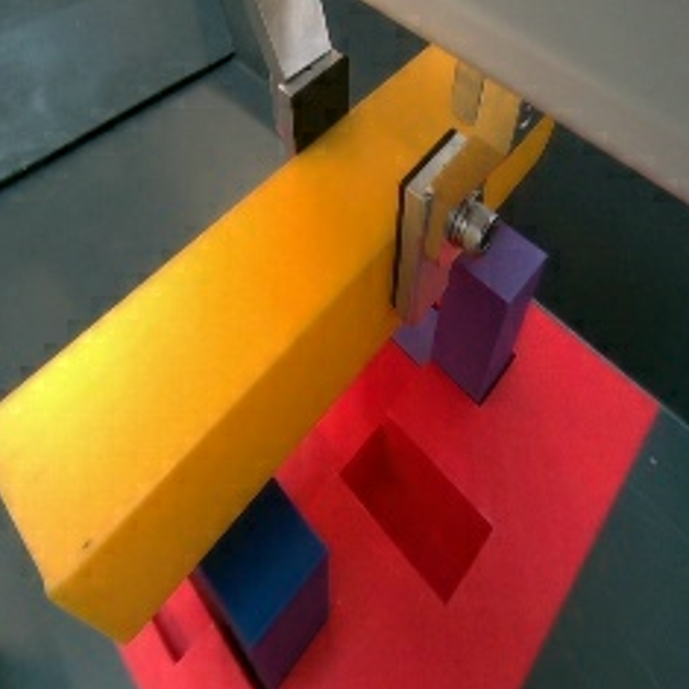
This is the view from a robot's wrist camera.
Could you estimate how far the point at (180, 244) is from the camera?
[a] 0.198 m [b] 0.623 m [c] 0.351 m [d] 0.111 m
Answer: c
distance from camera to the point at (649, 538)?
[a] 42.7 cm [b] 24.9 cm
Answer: b
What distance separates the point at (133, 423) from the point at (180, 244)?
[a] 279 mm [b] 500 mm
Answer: a
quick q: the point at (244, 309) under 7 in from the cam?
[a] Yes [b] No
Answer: a
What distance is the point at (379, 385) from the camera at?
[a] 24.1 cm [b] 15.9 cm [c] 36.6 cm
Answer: a
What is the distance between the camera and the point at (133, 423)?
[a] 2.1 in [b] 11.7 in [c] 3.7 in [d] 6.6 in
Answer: c
